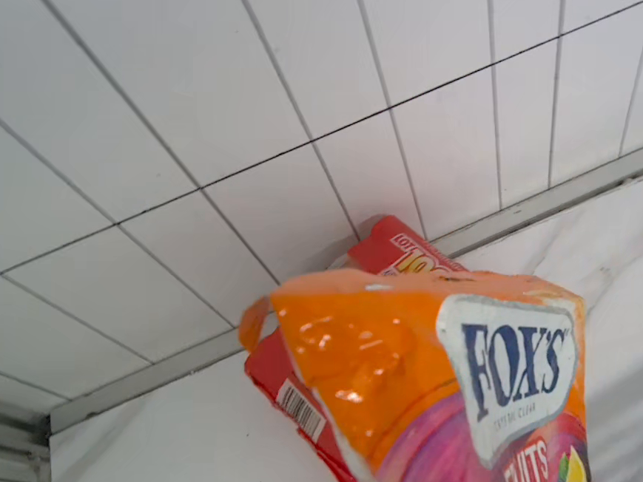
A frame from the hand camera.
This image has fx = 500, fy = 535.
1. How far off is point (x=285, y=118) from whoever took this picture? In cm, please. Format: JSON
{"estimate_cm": 33.0}
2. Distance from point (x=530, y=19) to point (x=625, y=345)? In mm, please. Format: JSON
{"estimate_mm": 229}
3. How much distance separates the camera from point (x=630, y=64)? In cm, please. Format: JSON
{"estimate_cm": 34.5}
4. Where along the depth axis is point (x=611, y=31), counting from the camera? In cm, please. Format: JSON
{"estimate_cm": 32.2}
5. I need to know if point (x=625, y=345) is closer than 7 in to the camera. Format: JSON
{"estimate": false}
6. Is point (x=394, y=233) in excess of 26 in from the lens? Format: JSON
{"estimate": false}
